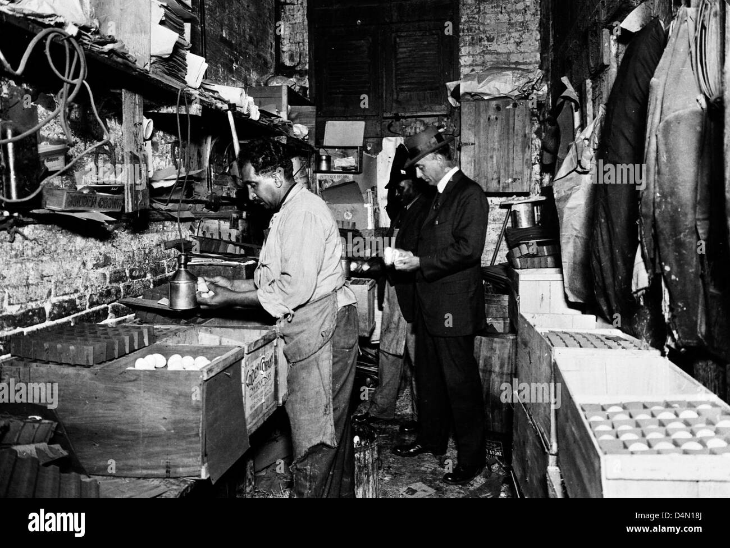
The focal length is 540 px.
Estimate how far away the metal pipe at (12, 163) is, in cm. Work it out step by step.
Opposite edges: (9, 127), (13, 199)
Actual span ≈ 27.8 cm
Apparent span = √((13 − 9)² + (199 − 127)²) = 72 px
Distance from the camera = focal length × actual span ÷ apparent span = 540 × 27.8 ÷ 72 = 208.5 cm
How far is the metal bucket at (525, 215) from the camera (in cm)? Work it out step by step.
Opposite edges: (523, 202), (523, 228)
Actual span ≈ 25.1 cm
Apparent span = 228 − 202 = 26 px
Distance from the camera = focal length × actual span ÷ apparent span = 540 × 25.1 ÷ 26 = 521.3 cm
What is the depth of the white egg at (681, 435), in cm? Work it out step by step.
Opposite edges: (671, 435), (692, 435)
Actual span ≈ 6.0 cm
Apparent span = 692 − 671 = 21 px
Distance from the camera = focal length × actual span ÷ apparent span = 540 × 6.0 ÷ 21 = 154.3 cm
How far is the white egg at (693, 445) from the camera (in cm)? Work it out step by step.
Opposite edges: (681, 446), (703, 446)
Actual span ≈ 5.9 cm
Apparent span = 703 − 681 = 22 px
Distance from the camera = focal length × actual span ÷ apparent span = 540 × 5.9 ÷ 22 = 144.8 cm
